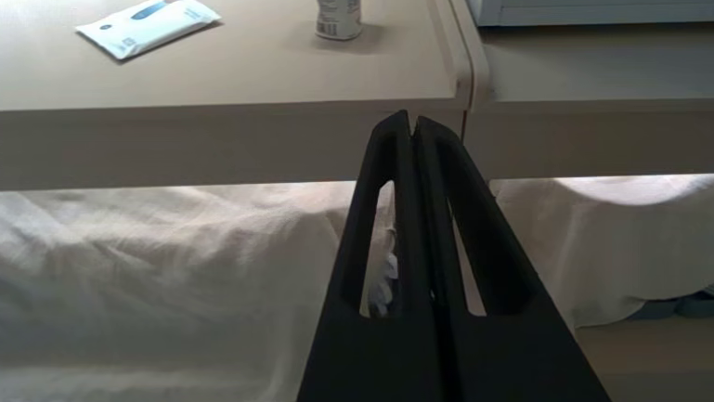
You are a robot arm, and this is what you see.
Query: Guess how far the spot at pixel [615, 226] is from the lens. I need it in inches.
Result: ~32.4 in
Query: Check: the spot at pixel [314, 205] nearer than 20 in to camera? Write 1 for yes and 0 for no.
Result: 0
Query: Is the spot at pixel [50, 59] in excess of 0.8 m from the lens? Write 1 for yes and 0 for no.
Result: 0
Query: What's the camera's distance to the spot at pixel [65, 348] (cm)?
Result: ~90.5 cm
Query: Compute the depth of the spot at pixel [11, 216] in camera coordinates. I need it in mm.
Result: ~872 mm
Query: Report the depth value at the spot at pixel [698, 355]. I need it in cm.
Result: ~92.8 cm
